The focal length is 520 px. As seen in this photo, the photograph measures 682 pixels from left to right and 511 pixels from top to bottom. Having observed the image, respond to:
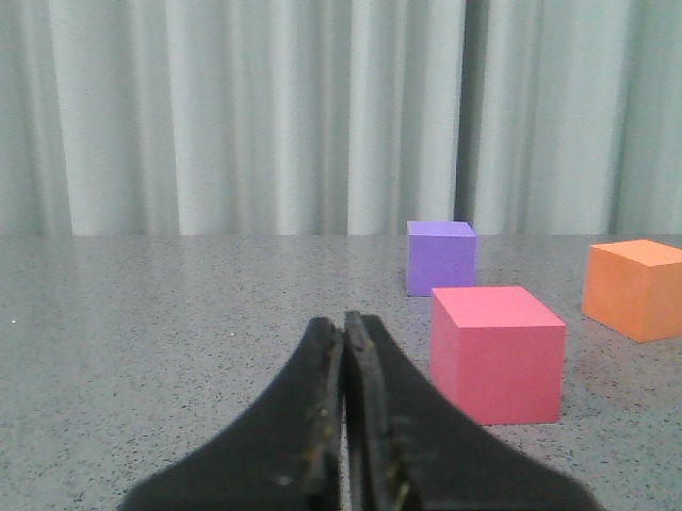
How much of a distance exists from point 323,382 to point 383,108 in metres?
0.638

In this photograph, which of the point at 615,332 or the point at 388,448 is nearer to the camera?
the point at 388,448

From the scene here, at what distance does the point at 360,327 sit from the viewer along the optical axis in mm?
106

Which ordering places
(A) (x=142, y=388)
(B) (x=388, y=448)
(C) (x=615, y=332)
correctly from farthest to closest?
(C) (x=615, y=332) > (A) (x=142, y=388) > (B) (x=388, y=448)

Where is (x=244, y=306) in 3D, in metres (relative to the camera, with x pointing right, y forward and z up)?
(-0.087, 0.469, -0.067)

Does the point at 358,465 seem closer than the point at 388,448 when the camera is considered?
No

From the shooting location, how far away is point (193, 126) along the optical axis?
2.247 feet

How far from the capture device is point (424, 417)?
7.1 centimetres

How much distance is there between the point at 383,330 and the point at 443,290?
24.0 centimetres

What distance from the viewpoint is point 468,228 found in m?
0.502

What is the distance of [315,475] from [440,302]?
268 millimetres

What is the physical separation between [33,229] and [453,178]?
0.588 m

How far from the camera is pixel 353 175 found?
2.311ft

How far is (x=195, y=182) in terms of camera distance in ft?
2.305

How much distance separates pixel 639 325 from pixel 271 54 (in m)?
0.516

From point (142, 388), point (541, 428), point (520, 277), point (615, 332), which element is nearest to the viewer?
point (541, 428)

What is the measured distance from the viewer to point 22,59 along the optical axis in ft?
2.247

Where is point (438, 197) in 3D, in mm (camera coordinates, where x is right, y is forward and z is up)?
(132, 715, 47)

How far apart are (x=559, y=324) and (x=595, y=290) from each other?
0.588 feet

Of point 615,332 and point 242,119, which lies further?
point 242,119

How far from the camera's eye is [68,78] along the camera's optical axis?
26.01 inches

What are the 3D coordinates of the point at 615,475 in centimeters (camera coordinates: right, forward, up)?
(13.4, 25.8, -12.0)

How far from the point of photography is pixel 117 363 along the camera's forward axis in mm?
367
